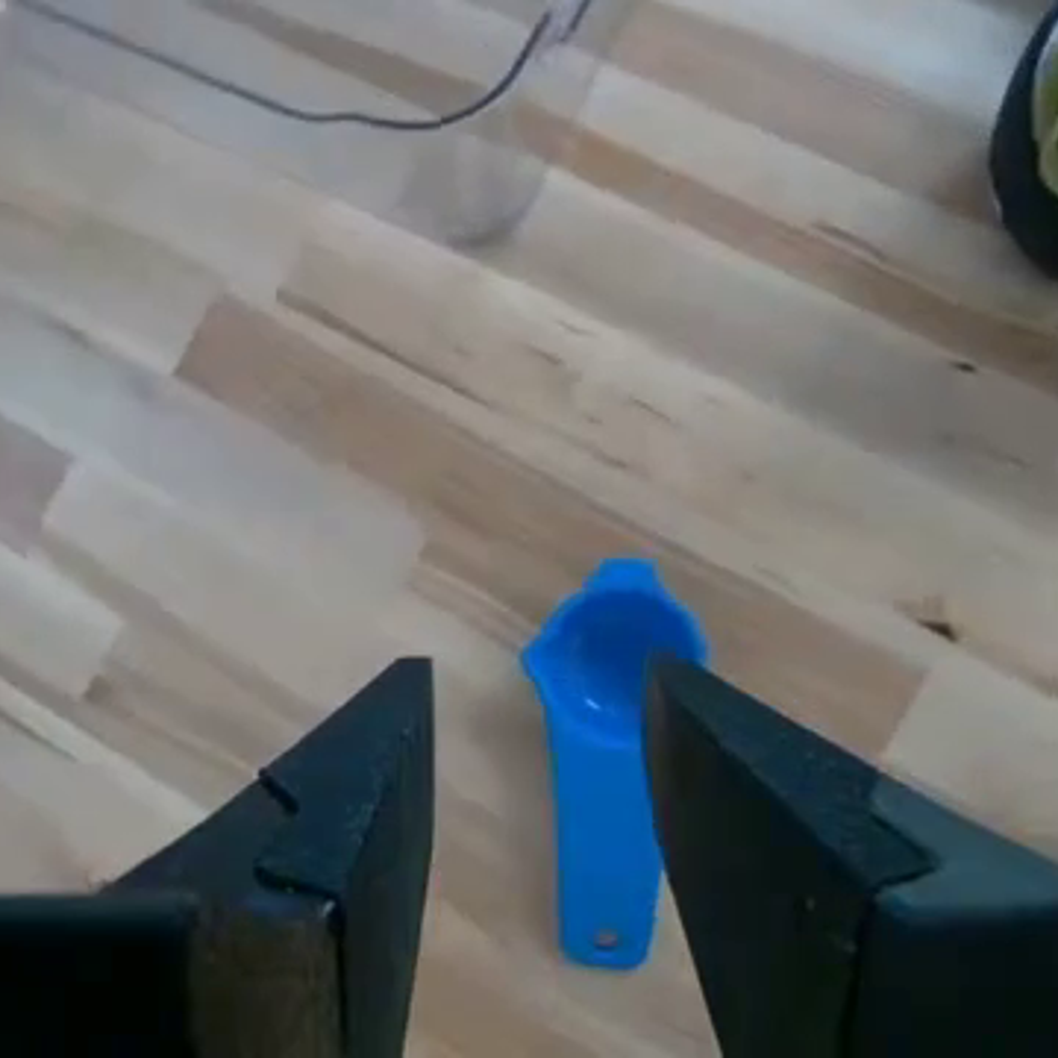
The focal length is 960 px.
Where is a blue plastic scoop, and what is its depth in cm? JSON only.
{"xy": [621, 627], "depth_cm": 31.5}
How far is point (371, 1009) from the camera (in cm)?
6.9
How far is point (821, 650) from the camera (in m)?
0.324
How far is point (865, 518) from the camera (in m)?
0.326
